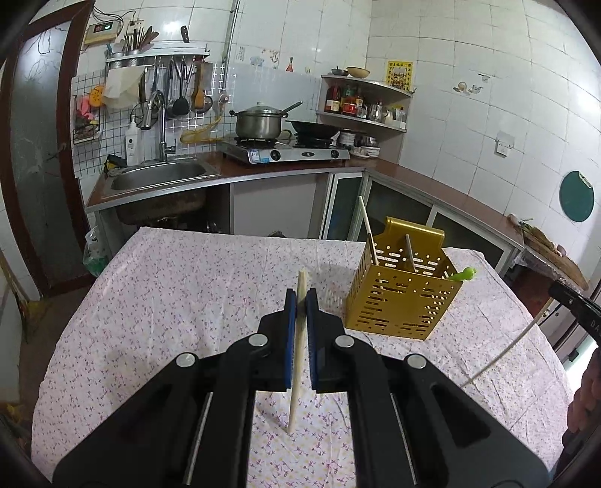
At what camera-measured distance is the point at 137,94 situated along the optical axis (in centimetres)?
77.5

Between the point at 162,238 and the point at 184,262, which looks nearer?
the point at 184,262

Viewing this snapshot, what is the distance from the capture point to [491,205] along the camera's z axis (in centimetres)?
125.4

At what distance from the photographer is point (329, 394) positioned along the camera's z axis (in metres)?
0.247

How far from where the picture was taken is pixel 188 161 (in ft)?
3.476

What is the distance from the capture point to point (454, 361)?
0.947ft

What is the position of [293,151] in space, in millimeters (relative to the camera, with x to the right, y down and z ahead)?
(-32, -450, 1132)

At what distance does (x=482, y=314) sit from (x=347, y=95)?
1769 mm

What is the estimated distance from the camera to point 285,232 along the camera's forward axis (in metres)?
1.381

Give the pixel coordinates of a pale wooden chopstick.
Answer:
[296,375]

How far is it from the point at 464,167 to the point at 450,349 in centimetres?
160.3

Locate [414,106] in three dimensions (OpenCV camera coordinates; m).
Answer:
(0.937, -1.093, 1.513)

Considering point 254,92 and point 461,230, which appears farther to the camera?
point 254,92

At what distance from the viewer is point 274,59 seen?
1234 mm

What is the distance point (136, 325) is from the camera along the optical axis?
0.274 metres

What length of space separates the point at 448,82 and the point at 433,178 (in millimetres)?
821

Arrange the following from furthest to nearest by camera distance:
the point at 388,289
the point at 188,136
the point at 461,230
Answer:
the point at 188,136, the point at 461,230, the point at 388,289

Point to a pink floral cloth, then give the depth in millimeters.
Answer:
(169,285), 360 millimeters

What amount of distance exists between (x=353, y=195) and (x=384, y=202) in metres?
0.218
